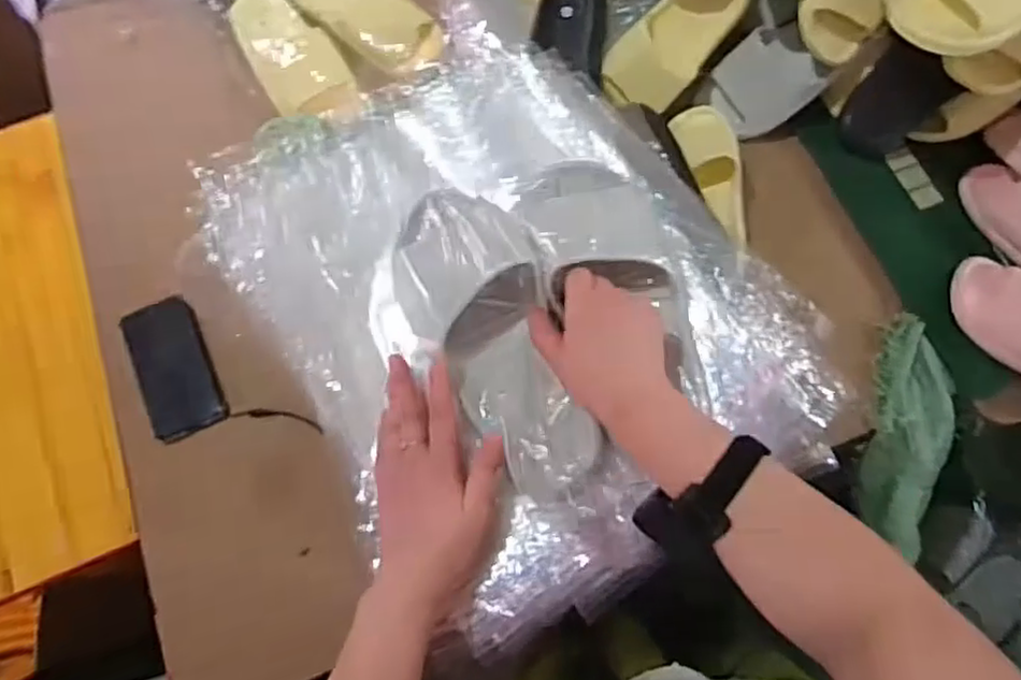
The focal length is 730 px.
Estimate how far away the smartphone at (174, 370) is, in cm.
83.1
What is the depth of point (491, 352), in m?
0.545
